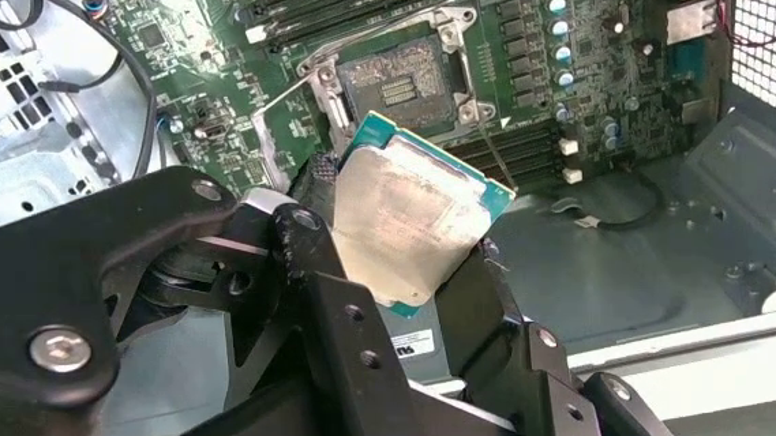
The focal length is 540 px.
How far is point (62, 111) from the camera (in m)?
0.332
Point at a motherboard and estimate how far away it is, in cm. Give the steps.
Location: (514, 48)
Edge pixels: (145, 63), (704, 63)
Span in pixels = 704 - 145 = 559 px
Actual span ~ 30.9 cm
Depth = focal length * actual span / span in pixels = 540 * 30.9 / 559 = 29.8 cm
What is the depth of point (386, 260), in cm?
14.6
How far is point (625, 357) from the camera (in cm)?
22.9
